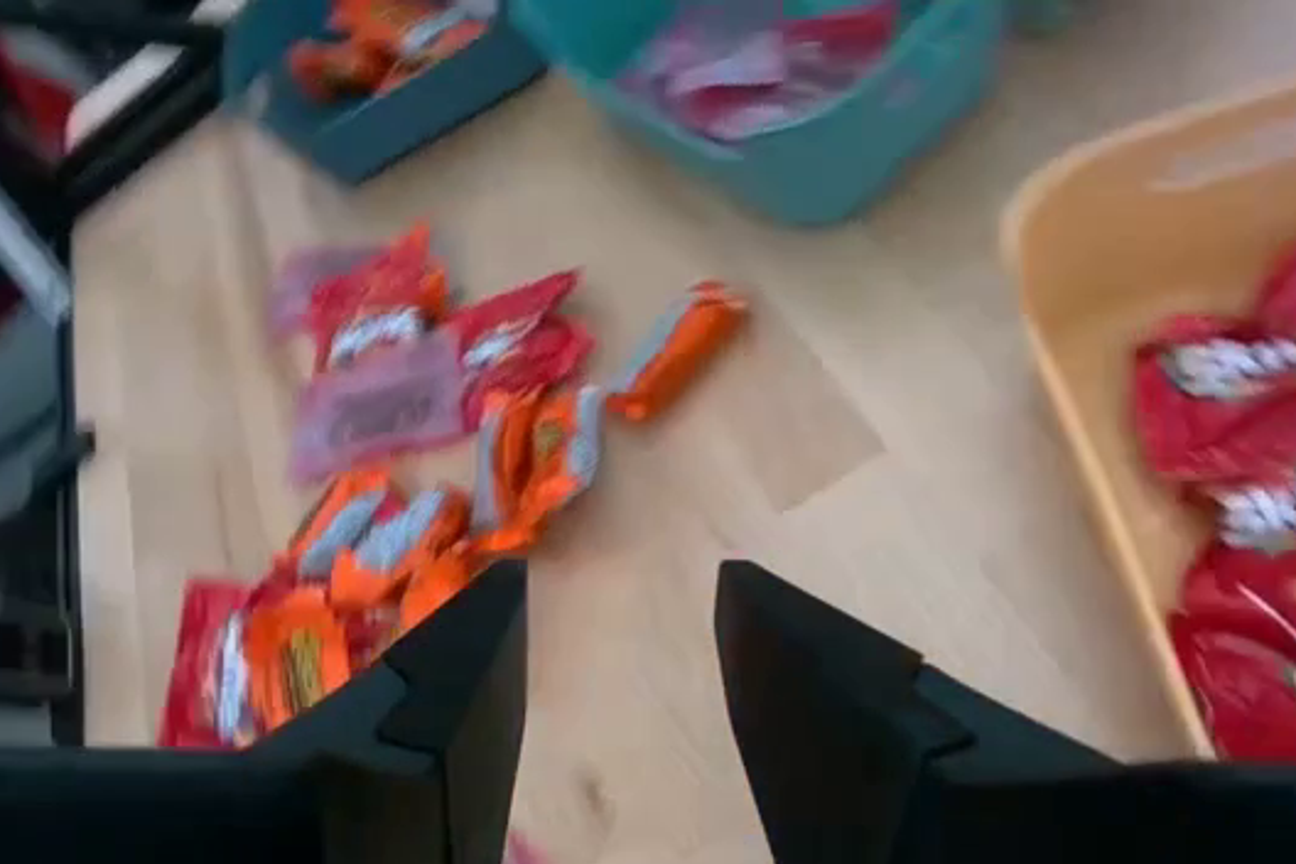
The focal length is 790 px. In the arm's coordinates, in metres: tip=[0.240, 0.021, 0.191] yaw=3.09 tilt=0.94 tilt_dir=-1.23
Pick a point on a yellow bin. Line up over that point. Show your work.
Yellow bin: pixel (1149, 224)
Going straight down, the gripper lands at: (859, 744)
Gap right in the picture ≈ 0.120 m
Gap up in the picture ≈ 0.144 m
Picture right, in the arm's axes = (cos(yaw), sin(yaw)) = (cos(3.09), sin(3.09)) = (-0.999, 0.052)
Picture up, in the arm's axes = (-sin(yaw), cos(yaw)) = (-0.052, -0.999)
Move = gap right * picture right + gap up * picture up = 0.120 * (-0.999, 0.052) + 0.144 * (-0.052, -0.999) = (-0.127, -0.138) m
Target = tip + move = (0.240, 0.021) + (-0.127, -0.138) = (0.113, -0.117) m
Length of the move = sqrt((-0.127)^2 + (-0.138)^2) = 0.188 m
Lined up before moving (within 0.02 m)? 0.188 >= 0.02, so no
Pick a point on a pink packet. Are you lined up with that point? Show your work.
Pink packet: pixel (381, 406)
Going straight down, the gripper lands at: (859, 744)
Gap right in the picture ≈ -0.211 m
Gap up in the picture ≈ 0.179 m
Picture right, in the arm's axes = (cos(yaw), sin(yaw)) = (cos(3.09), sin(3.09)) = (-0.999, 0.052)
Picture up, in the arm's axes = (-sin(yaw), cos(yaw)) = (-0.052, -0.999)
Move = gap right * picture right + gap up * picture up = -0.211 * (-0.999, 0.052) + 0.179 * (-0.052, -0.999) = (0.201, -0.190) m
Target = tip + move = (0.240, 0.021) + (0.201, -0.190) = (0.441, -0.169) m
Length of the move = sqrt(0.201^2 + (-0.190)^2) = 0.277 m
Lined up (within 0.02 m)? 0.277 >= 0.02, so no
